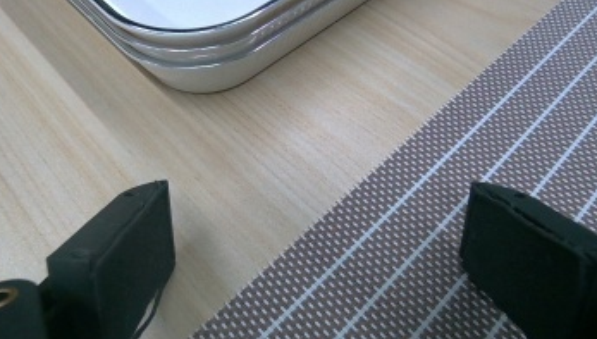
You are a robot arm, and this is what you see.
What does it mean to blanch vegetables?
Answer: Boil briefly, then cool in ice water
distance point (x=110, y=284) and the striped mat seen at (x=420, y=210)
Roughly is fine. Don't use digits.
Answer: Eight centimetres
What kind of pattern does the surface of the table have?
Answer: Light wood grain
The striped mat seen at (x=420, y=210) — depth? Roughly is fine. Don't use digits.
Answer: Eleven centimetres
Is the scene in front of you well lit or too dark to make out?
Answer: It is well lit, and the objects are easy to make out.
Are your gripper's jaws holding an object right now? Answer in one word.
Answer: No
